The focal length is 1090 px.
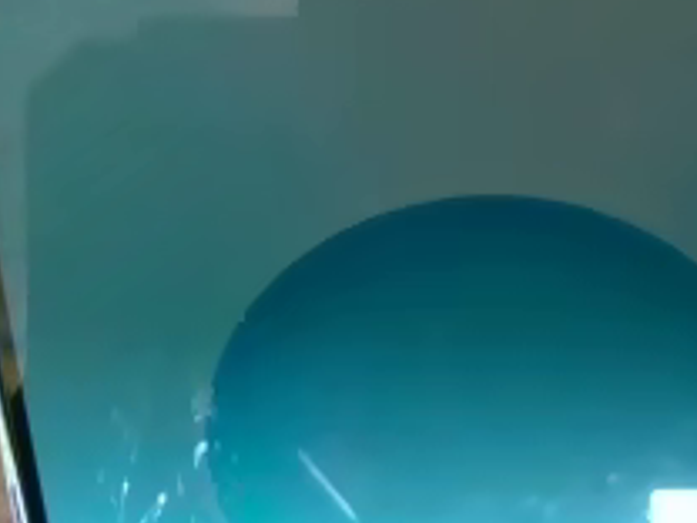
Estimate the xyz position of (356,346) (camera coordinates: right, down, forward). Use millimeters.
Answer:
(1, 6, 77)

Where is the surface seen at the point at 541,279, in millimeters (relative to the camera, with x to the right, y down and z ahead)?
(13, 1, 73)

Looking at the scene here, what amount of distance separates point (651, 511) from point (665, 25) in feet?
0.118

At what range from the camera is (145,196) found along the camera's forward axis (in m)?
0.074

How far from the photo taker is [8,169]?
7.5 cm

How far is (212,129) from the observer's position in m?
0.072

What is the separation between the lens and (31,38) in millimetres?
71

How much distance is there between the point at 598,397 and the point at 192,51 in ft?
0.118

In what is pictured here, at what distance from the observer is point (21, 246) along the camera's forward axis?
77 millimetres

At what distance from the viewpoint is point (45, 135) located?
7.3cm

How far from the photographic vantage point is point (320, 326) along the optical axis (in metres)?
0.076

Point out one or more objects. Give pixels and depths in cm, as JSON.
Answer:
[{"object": "bright cyan-green screen", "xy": [511, 350], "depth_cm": 7.5}]

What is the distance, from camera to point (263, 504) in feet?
0.270

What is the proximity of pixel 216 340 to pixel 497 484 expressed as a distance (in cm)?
2.3

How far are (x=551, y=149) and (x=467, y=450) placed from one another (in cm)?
2.3
